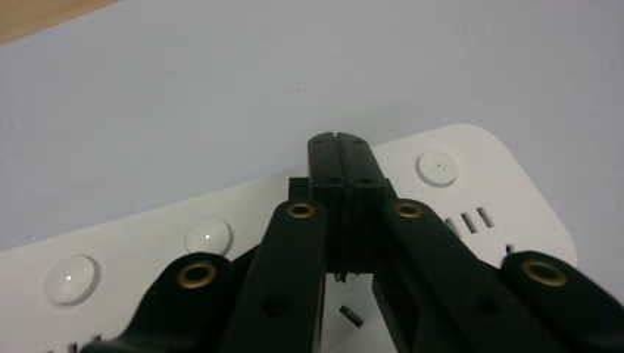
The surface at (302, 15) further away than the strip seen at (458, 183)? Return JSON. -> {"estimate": true}
